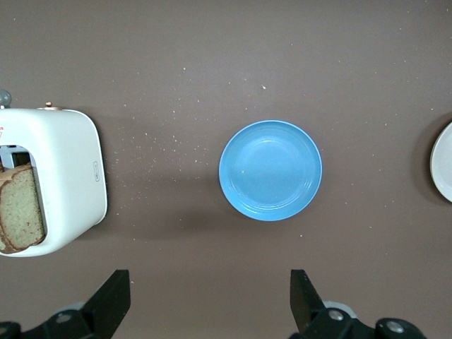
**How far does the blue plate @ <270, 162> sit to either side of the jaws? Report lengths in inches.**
Right 3.7 inches

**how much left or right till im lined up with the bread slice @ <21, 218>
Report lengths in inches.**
Left 10.5 inches

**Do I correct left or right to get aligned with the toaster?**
Left

